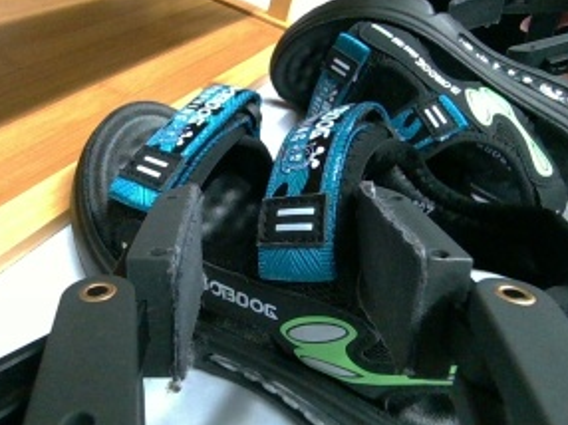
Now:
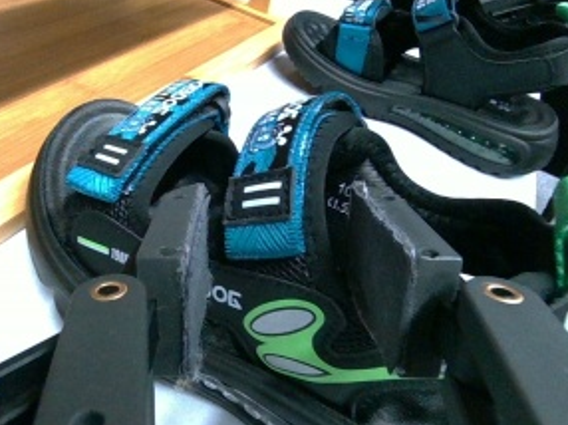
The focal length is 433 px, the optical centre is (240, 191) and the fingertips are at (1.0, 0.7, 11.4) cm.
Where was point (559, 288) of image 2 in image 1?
out of view
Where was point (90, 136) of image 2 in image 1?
[127, 138]
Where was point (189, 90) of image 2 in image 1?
[222, 98]
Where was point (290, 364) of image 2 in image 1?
[328, 367]
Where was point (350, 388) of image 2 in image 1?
[383, 389]
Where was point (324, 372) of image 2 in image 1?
[359, 375]
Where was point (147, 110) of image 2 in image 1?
[183, 119]
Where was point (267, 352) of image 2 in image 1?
[304, 355]
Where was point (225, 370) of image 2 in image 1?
[265, 365]
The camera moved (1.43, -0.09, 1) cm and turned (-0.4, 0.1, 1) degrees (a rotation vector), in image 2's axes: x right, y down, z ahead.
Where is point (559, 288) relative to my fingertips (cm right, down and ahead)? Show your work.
In image 1: out of view, so can't triangulate
Estimated depth ≈ 8.8 cm
Right of the camera = (x − centre x) × depth ÷ focal length = (559 − 240) × 8.8 ÷ 433 = 6.5 cm
Down from the camera = (y − centre y) × depth ÷ focal length = (288 − 191) × 8.8 ÷ 433 = 2.0 cm
Offset = (right, down, depth) − fingertips = (6.5, 2.0, 8.8) − (1.0, 0.7, 11.4) = (5.5, 1.3, -2.6) cm
Between the fingers? no
